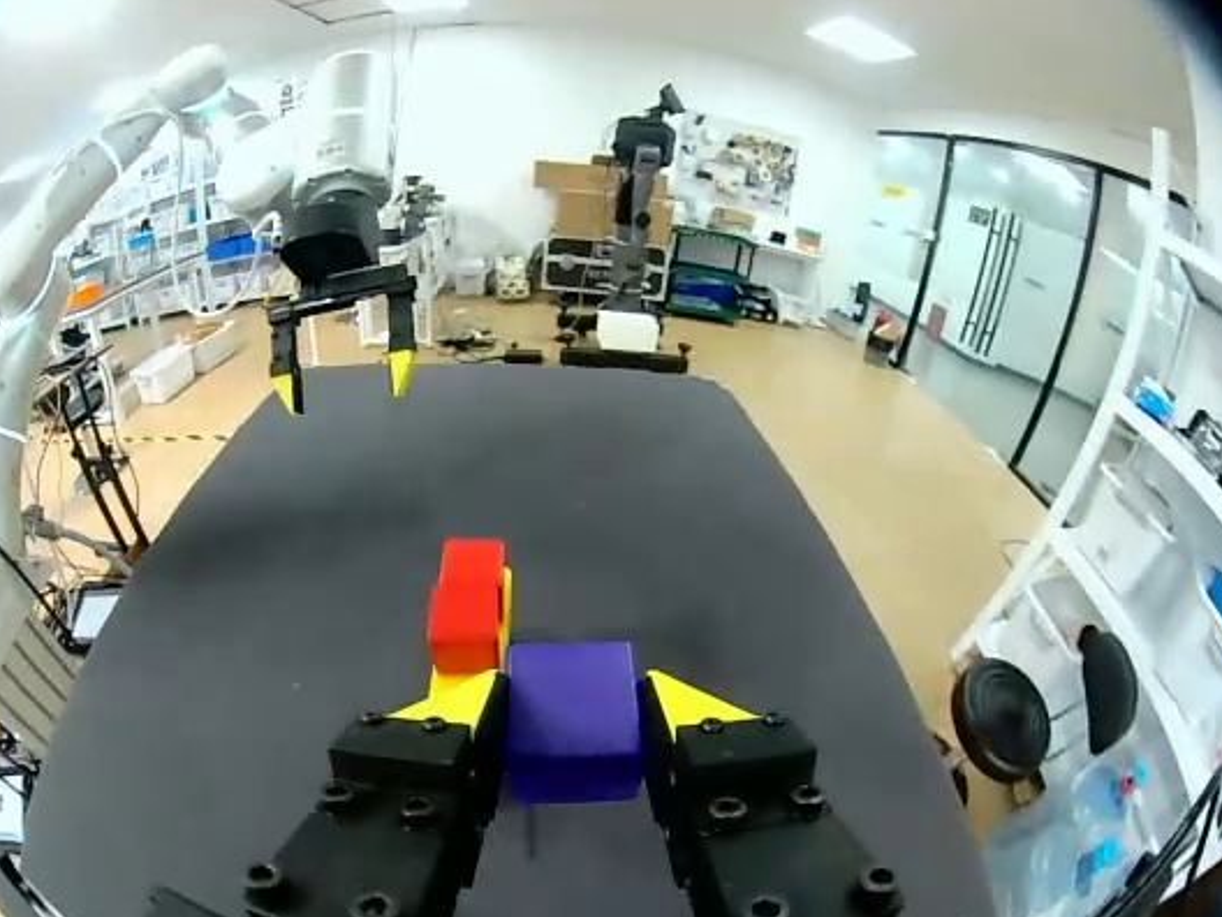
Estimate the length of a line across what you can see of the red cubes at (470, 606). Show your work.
True size ≈ 3.5 cm
Opposite edges: (429, 606), (508, 606)
Size in the image = 508 - 429 = 79 px
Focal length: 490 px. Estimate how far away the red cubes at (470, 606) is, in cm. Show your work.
Distance = focal length * true size / size in the image = 490 * 3.5 / 79 = 21.7 cm
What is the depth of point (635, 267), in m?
2.338
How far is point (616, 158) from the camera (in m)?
2.057
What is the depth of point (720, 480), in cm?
52.0
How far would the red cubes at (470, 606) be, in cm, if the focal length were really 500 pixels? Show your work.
Distance = focal length * true size / size in the image = 500 * 3.5 / 79 = 22.2 cm
